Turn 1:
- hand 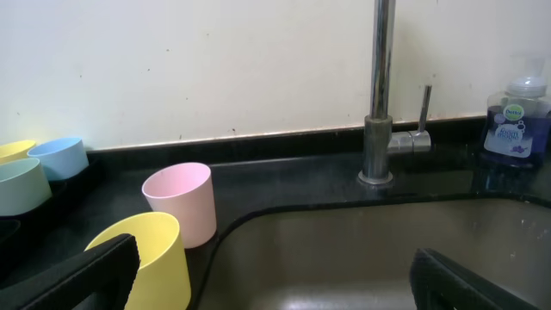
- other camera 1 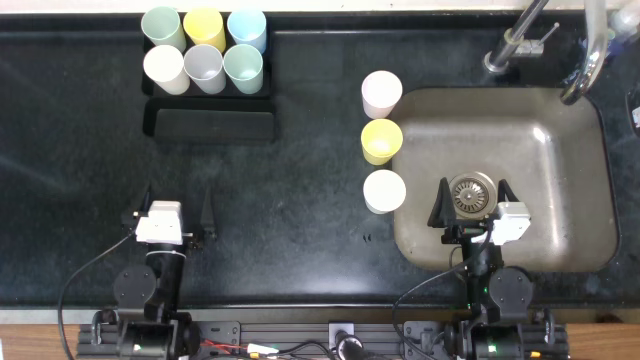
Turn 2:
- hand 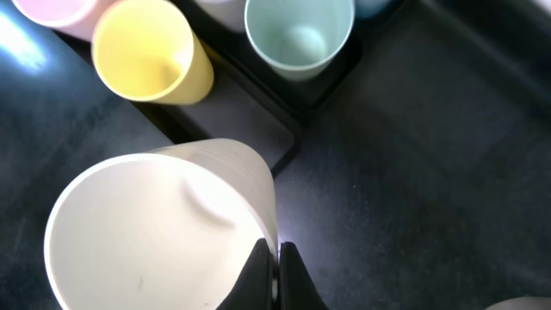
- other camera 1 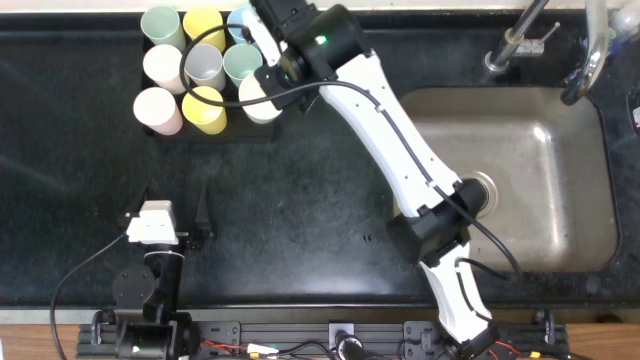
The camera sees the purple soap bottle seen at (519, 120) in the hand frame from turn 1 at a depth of 38 cm.
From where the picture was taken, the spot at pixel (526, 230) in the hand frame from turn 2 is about 26 cm away.
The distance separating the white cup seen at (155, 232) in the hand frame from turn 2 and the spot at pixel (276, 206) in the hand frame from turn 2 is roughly 17 cm.
